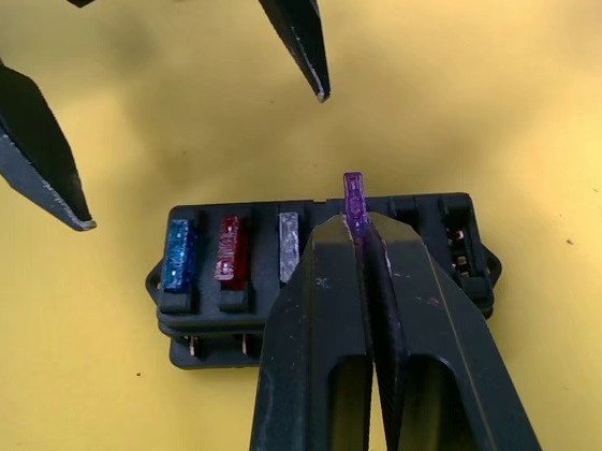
What's the range from the camera to the purple fuse located at (355, 201)?
[A] 2.8 cm
[B] 10.5 cm
[C] 6.8 cm
[D] 4.4 cm
=> [B] 10.5 cm
How far does the red fuse located at (231, 258) extend at its longest?
[A] 2.0 cm
[B] 4.5 cm
[C] 9.8 cm
=> [A] 2.0 cm
For this image, determine the depth of the grey fuse located at (289, 220).
[A] 11.9 cm
[B] 35.2 cm
[C] 20.5 cm
=> [A] 11.9 cm
distance from the blue fuse located at (179, 267) to the grey fuse located at (289, 220)?
[A] 3.2 cm
[B] 4.9 cm
=> [A] 3.2 cm
how long is the blue fuse located at (179, 267)
[A] 8.7 cm
[B] 4.3 cm
[C] 2.1 cm
=> [C] 2.1 cm
